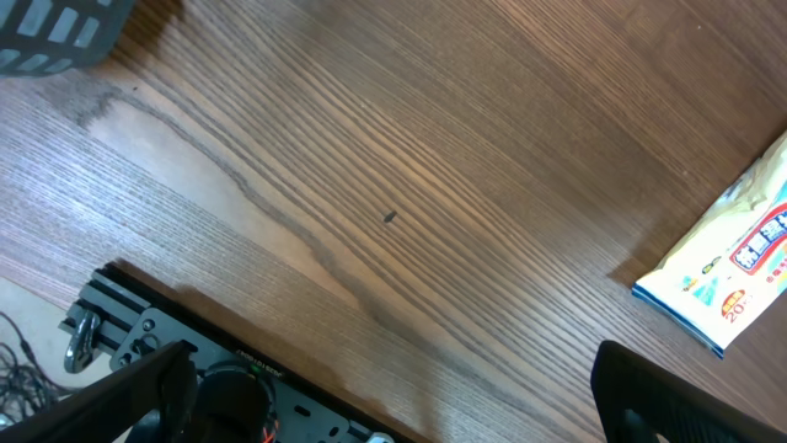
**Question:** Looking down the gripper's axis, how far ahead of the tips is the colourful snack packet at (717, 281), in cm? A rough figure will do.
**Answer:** 24

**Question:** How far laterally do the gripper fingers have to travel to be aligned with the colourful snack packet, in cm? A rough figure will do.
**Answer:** right 31

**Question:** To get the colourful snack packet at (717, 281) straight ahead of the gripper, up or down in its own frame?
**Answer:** down

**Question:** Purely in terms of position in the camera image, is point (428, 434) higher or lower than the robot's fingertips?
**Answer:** lower

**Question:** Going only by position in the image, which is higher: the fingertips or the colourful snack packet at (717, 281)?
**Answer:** the colourful snack packet at (717, 281)

